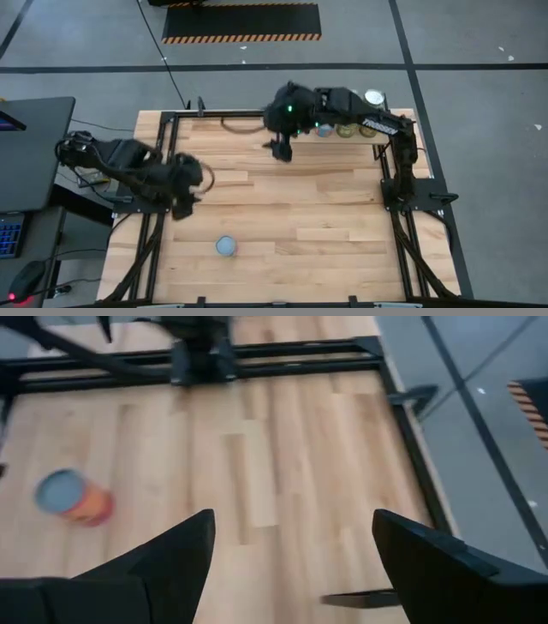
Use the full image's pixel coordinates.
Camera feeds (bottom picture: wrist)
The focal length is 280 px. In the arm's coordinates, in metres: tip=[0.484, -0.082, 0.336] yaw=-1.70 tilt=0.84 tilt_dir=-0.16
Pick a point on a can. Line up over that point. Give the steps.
Can: pixel (74, 497)
Spot straight below the gripper: (271, 589)
Offset right in the picture ≈ -0.269 m
Offset up in the picture ≈ 0.104 m
Picture right, in the arm's axes = (cos(yaw), sin(yaw)) = (cos(-1.70), sin(-1.70)) = (-0.129, -0.992)
Picture up, in the arm's axes = (-sin(yaw), cos(yaw)) = (0.992, -0.129)
Move = offset right × picture right + offset up × picture up = -0.269 × (-0.129, -0.992) + 0.104 × (0.992, -0.129) = (0.138, 0.253) m
New position = tip + move = (0.484, -0.082) + (0.138, 0.253) = (0.622, 0.171) m
Distance to move = √(0.138² + 0.253²) = 0.288 m
Lined up to begin with (within 0.02 m)? 0.288 ≥ 0.02, so no
